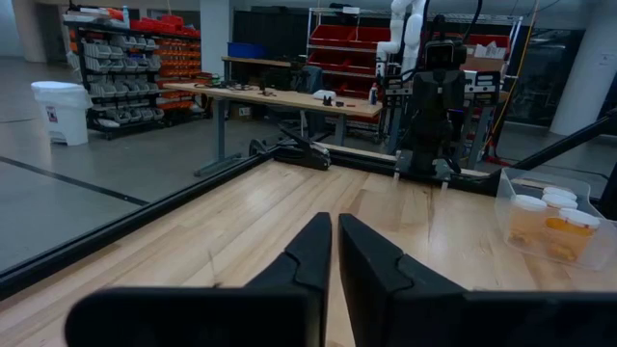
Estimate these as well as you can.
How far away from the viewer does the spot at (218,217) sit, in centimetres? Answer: ~49.0 centimetres
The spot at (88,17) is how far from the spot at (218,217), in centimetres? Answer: ~387.1 centimetres
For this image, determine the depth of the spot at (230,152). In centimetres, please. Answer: ~323.0 centimetres
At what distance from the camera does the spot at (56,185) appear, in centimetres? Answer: ~238.0 centimetres
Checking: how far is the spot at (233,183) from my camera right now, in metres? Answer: ~0.619 metres
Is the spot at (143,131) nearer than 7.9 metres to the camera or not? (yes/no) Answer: yes
